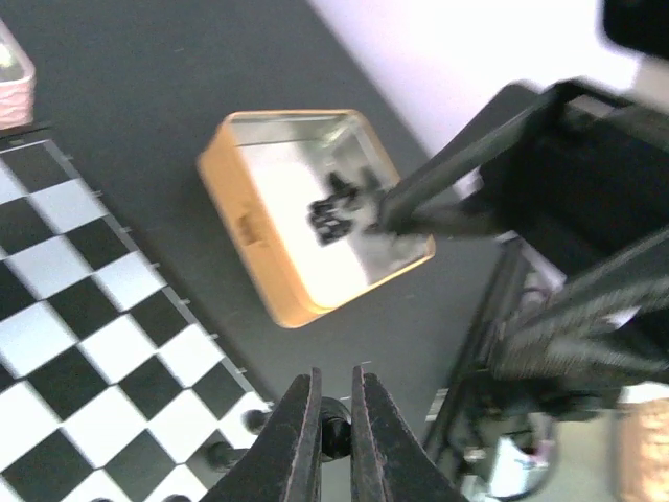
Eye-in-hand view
[request] distance from camera to the orange tin near (315, 214)?
a. 94 millimetres
b. 199 millimetres
c. 44 millimetres
d. 425 millimetres
[reply] d.
[request] please estimate depth for the spot at (509, 60)
a. 2367 millimetres
b. 568 millimetres
c. 4830 millimetres
d. 1160 millimetres
[reply] b.
[request] Give me the depth of the spot at (84, 292).
a. 467 millimetres
b. 252 millimetres
[reply] b.
[request] Find which of the spot at (91, 421) and the spot at (257, 253) lies farther from the camera.
a. the spot at (91, 421)
b. the spot at (257, 253)
[reply] b.
[request] Distance of the spot at (260, 369) from the lens?
a. 320 millimetres
b. 212 millimetres
[reply] a.
[request] the depth at the spot at (20, 403)?
a. 419 millimetres
b. 213 millimetres
[reply] b.
